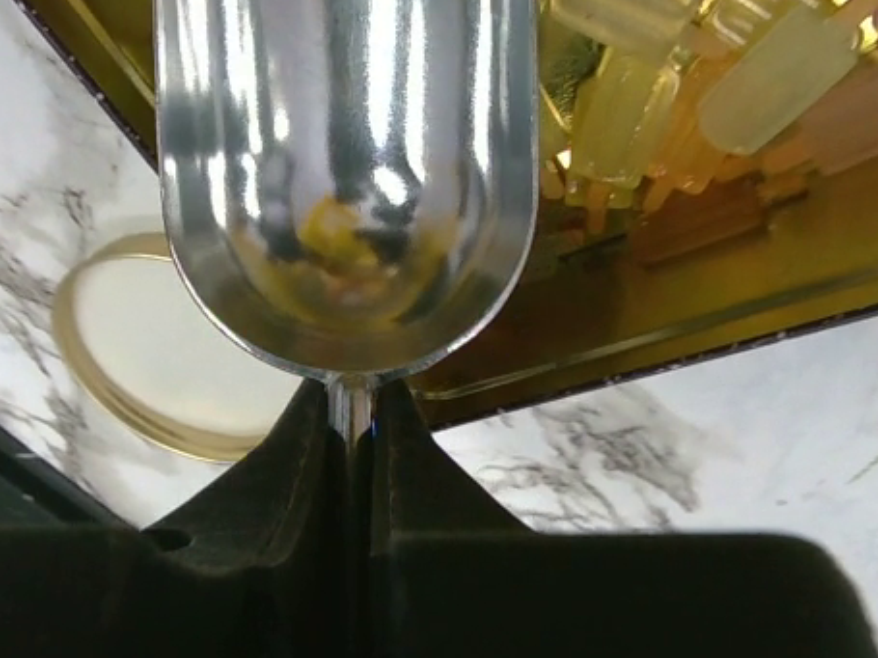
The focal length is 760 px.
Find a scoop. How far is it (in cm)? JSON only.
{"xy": [344, 2], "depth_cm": 11.7}
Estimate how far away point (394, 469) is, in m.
0.096
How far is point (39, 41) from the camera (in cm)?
18.8
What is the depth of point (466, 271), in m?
0.119
